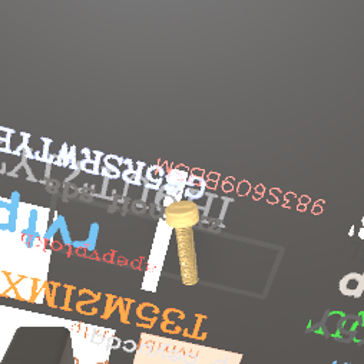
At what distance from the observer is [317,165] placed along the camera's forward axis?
0.752 feet

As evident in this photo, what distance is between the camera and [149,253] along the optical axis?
0.252 metres

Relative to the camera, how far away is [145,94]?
0.723 feet

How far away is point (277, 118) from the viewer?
0.222 meters

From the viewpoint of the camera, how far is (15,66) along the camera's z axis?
21.9cm

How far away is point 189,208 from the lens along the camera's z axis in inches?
9.08

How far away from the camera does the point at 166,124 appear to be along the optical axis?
22.5 cm

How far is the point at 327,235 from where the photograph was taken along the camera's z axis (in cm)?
24.3

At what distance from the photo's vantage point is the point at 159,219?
0.803 ft
